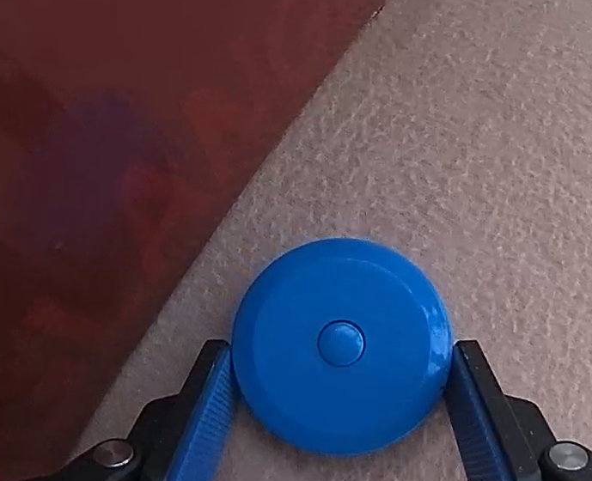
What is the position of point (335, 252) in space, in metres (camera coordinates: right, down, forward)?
(0.009, 0.003, 0.116)

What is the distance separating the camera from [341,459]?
4.73 inches

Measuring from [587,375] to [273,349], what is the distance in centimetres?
8.2

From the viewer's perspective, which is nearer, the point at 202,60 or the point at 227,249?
the point at 202,60

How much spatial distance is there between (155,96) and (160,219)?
3.2cm

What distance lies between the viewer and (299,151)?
146 mm

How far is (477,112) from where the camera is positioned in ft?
0.482

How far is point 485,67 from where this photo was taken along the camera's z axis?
0.152 metres

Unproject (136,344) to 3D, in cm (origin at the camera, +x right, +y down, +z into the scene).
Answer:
(-4.1, 2.7, 13.0)

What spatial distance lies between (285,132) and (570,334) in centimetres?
9.6

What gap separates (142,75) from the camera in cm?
7.8

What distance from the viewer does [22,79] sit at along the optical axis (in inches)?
2.24

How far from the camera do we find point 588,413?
118 millimetres

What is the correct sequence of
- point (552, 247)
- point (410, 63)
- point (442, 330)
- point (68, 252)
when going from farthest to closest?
point (410, 63)
point (552, 247)
point (442, 330)
point (68, 252)

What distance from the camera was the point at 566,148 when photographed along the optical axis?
0.142 metres

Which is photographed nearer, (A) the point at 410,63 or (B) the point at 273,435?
(B) the point at 273,435

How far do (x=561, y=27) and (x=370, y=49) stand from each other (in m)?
0.069

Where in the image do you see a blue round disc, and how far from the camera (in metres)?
(342, 346), 0.110 metres
